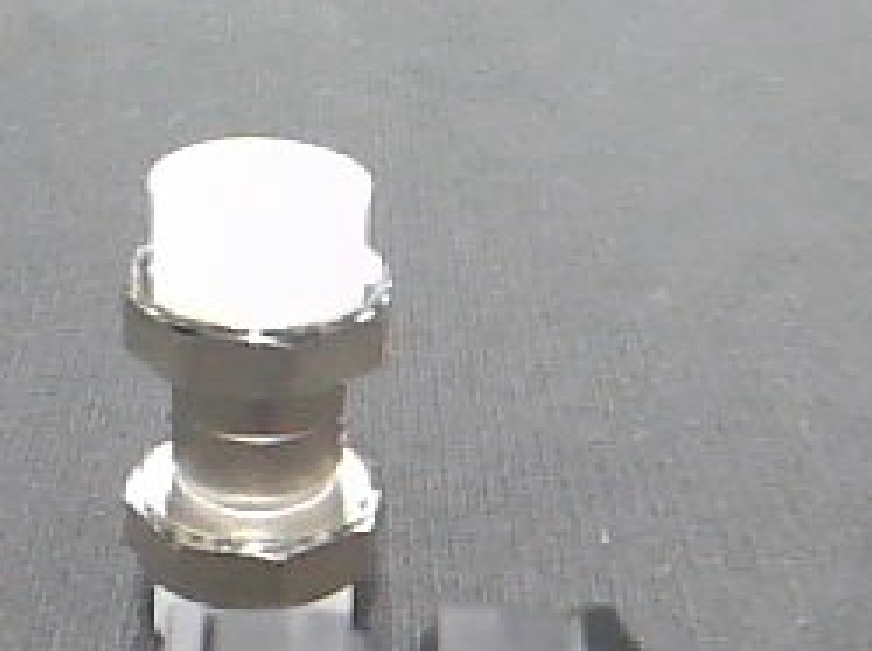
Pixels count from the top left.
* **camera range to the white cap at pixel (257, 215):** 11.4 inches
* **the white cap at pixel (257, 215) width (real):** 1.4 inches
